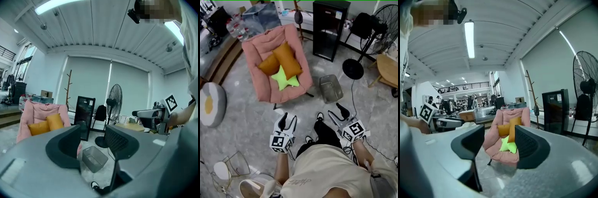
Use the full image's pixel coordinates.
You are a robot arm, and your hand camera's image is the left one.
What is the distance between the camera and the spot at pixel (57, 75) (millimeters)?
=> About 1628 mm
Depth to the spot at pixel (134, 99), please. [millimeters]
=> About 2036 mm
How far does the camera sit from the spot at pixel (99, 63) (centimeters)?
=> About 193.4 cm
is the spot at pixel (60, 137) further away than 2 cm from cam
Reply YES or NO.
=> YES
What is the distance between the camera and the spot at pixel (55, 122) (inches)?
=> About 20.3 in
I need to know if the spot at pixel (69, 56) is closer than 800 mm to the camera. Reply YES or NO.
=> NO
